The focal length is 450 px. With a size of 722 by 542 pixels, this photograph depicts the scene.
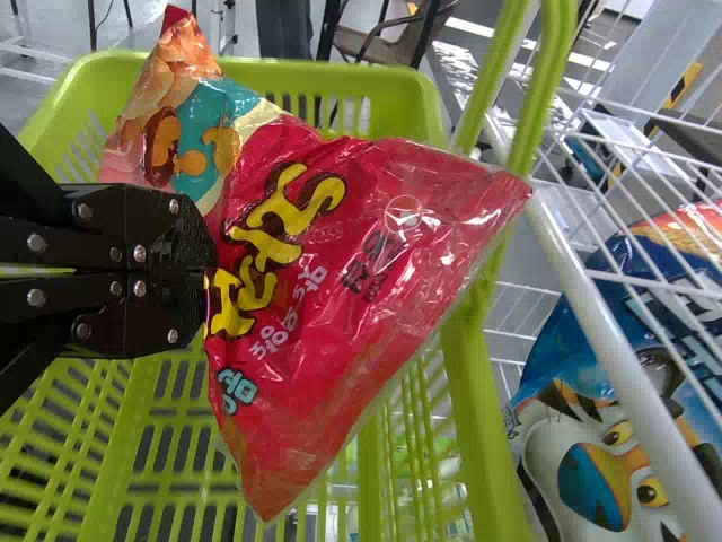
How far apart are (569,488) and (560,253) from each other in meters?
0.204

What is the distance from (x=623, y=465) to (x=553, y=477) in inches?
1.99

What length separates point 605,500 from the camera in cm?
28.6

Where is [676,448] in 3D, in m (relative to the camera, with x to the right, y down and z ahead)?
(0.091, 0.053, 0.130)

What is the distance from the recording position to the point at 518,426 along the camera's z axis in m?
0.358

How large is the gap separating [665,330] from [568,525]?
0.148 metres

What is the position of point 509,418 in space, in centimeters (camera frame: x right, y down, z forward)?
(12.1, 12.7, 37.4)

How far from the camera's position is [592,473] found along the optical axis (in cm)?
29.8

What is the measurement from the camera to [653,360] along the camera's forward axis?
292mm

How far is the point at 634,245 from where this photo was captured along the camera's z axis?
0.321m

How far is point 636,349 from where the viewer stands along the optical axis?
301 millimetres

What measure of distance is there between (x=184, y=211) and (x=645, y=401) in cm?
16.2

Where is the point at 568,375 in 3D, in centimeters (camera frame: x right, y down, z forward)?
(15.6, 8.3, 34.1)

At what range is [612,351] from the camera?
157 mm

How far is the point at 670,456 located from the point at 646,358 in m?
0.193

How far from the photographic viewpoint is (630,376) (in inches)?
5.84

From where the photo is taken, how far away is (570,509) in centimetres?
30.2
